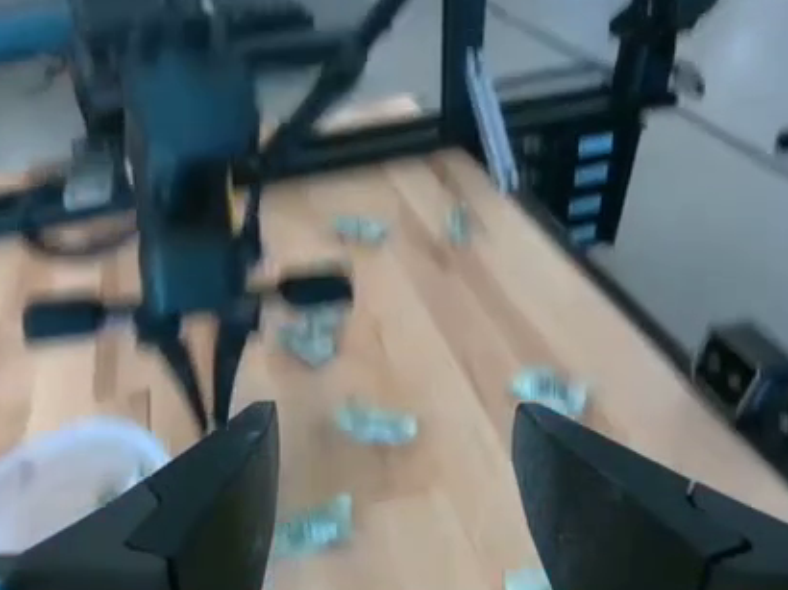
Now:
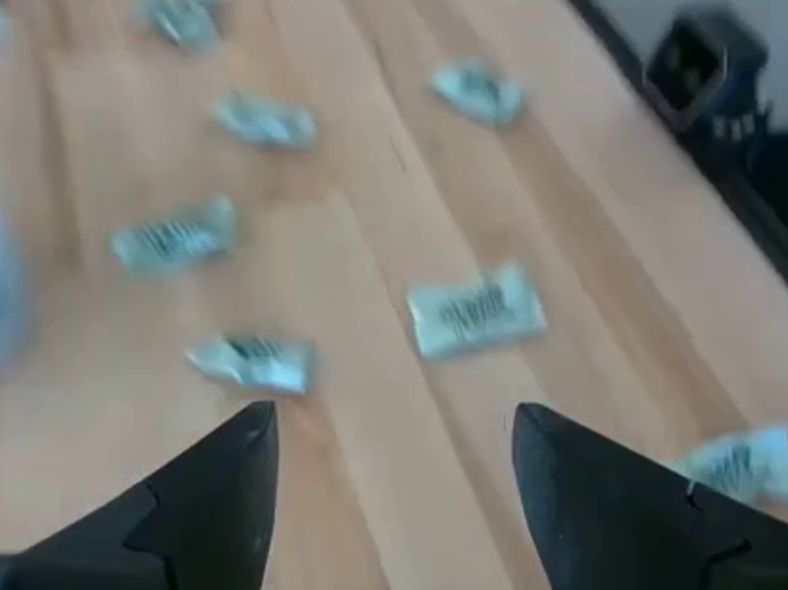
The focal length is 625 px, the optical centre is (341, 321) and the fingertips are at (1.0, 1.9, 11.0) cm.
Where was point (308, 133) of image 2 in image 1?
[409, 432]
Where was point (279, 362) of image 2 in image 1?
out of view
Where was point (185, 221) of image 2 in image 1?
[314, 516]
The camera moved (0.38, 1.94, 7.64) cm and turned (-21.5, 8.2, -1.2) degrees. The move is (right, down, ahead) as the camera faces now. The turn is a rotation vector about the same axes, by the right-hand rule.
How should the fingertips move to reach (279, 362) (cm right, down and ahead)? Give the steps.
Same point in image 1: out of view, so can't triangulate
Depth ≈ 25.9 cm
Right of the camera = (x - centre x) × depth / focal length = (279 - 341) × 25.9 / 625 = -2.6 cm
Down from the camera = (y - centre y) × depth / focal length = (362 - 321) × 25.9 / 625 = 1.7 cm
Offset = (right, down, depth) - fingertips = (-2.6, 1.7, 25.9) - (1.0, 1.9, 11.0) = (-3.6, -0.2, 14.9) cm
Would the fingertips close on that exact spot? no
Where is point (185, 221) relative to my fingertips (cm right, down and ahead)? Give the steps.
Same point in image 1: (314, 516)
Lens distortion: small
With the camera's turn undone = (314, 516) rotated by (21.5, -8.2, 1.2) degrees = (224, 275)
Parallax in y = 275 - 221 = 54 px
Pixels from centre = 275 - 321 = -46 px
Depth = (focal length × move down - pixels from centre × move ahead) / parallax = (625 × 1.94 - (-46) × 7.64) / 54 = (1212.5 - (-351.44)) / 54 = 1563.94 / 54 = 29.0 cm
Right of the camera = (x - centre x) × depth / focal length = (185 - 341) × 29.0 / 625 = -7.2 cm
Down from the camera = (y - centre y) × depth / focal length = (221 - 321) × 29.0 / 625 = -4.6 cm
Offset = (right, down, depth) - fingertips = (-7.2, -4.6, 29.0) - (1.0, 1.9, 11.0) = (-8.2, -6.5, 18.0) cm
Would the fingertips close on that exact spot? no
